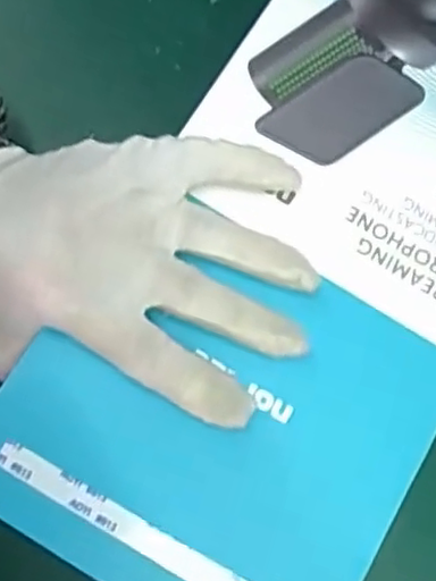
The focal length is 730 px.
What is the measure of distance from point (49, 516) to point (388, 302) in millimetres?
149

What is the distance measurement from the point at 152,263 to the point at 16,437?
0.08 metres

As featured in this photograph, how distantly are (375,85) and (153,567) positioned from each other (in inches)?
8.23

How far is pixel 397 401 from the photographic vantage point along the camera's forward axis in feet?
0.91

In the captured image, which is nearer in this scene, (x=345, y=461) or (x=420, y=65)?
(x=345, y=461)

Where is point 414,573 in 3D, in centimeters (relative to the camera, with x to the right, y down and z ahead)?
(10.4, 14.9, 38.6)

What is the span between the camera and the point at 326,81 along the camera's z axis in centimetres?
30.2

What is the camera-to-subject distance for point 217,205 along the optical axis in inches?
11.26

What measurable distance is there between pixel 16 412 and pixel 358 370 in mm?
128

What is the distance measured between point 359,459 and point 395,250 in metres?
0.08

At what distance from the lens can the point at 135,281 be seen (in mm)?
261

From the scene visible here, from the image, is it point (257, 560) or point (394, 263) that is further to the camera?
point (394, 263)

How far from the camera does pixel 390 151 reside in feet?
0.98

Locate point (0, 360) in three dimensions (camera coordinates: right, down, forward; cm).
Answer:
(-8.1, 2.6, 27.8)

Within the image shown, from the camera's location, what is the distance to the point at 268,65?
301mm

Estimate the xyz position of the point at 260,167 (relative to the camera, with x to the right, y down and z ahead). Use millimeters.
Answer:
(17, -48, 280)

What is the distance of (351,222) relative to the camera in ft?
0.96

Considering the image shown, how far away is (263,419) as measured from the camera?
27.5 centimetres

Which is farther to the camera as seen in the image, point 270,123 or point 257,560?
point 270,123

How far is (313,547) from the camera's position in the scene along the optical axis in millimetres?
266

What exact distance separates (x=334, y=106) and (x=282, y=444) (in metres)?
0.14
